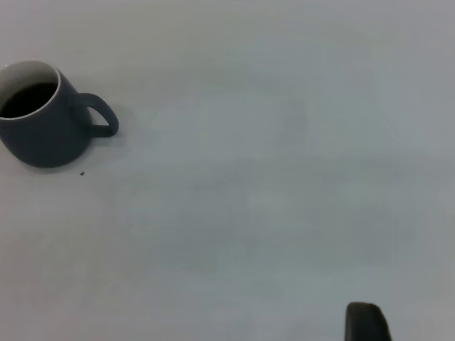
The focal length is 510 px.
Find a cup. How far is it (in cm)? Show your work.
Position in the image: (47, 127)
Edge pixels: (59, 70), (59, 165)
Apparent size = 165 - 70 = 95 px
Real size ≈ 9.9 cm
Distance from the camera = focal length × real size / apparent size = 510 × 9.9 / 95 = 53.1 cm
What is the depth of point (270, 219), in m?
0.512
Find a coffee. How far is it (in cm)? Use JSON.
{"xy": [32, 97], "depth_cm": 54.1}
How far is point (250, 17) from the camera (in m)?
0.642
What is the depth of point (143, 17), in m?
0.648
